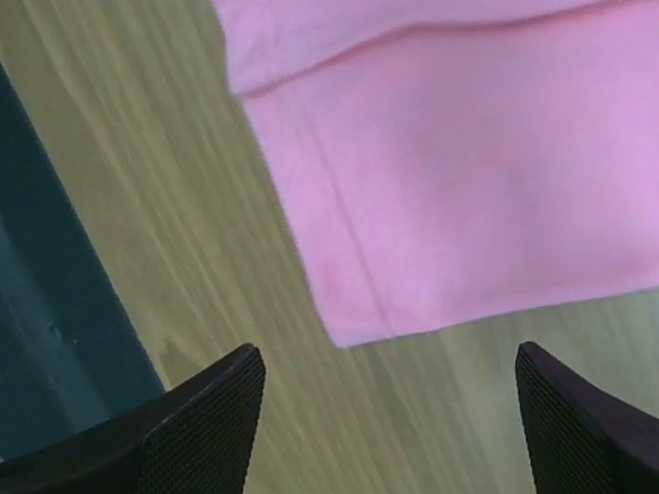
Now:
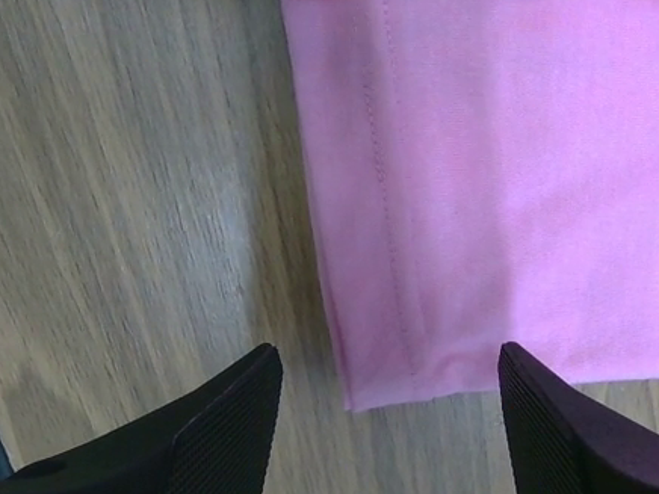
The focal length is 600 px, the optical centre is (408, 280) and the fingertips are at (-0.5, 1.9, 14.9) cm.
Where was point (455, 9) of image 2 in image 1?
[335, 87]
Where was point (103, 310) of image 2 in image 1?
[199, 300]
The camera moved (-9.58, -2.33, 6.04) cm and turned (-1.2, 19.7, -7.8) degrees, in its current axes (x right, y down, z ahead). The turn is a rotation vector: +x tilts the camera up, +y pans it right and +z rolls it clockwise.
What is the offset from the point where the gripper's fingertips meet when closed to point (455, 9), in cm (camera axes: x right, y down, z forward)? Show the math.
Match in image 1: (335, 87)
Lens distortion: small
With the camera's turn undone = (335, 87) rotated by (1.2, -19.7, 7.8) degrees = (139, 28)
Disparity in x = 139 - 455 = -316 px
Pixels from centre = 139 - 408 = -269 px
Depth = (focal length × move right - pixels from centre × move ahead) / disparity = (600 × (-9.58) - (-269) × 6.04) / (-316) = (-5748 - (-1624.76)) / (-316) = -4123.24 / (-316) = 13.0 cm
Right of the camera = (x - centre x) × depth / focal length = (455 - 408) × 13.0 / 600 = 1.0 cm
Down from the camera = (y - centre y) × depth / focal length = (9 - 280) × 13.0 / 600 = -5.9 cm
From the fingertips = (right, down, depth) - fingertips = (1.0, -5.9, 13.0) - (-0.5, 1.9, 14.9) = (1.5, -7.8, -1.9) cm
Between the fingers? no
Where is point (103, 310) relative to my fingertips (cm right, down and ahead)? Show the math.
Match in image 1: (199, 300)
Lens distortion: small
With the camera's turn undone = (199, 300) rotated by (1.2, -19.7, 7.8) degrees = (-76, 239)
Disparity in x = -76 - 103 = -179 px
Pixels from centre = -76 - 408 = -484 px
Depth = (focal length × move right - pixels from centre × move ahead) / disparity = (600 × (-9.58) - (-484) × 6.04) / (-179) = (-5748 - (-2923.36)) / (-179) = -2824.64 / (-179) = 15.8 cm
Right of the camera = (x - centre x) × depth / focal length = (103 - 408) × 15.8 / 600 = -8.0 cm
Down from the camera = (y - centre y) × depth / focal length = (310 - 280) × 15.8 / 600 = 0.8 cm
From the fingertips = (right, down, depth) - fingertips = (-8.0, 0.8, 15.8) - (-0.5, 1.9, 14.9) = (-7.5, -1.1, 0.9) cm
Between the fingers? no
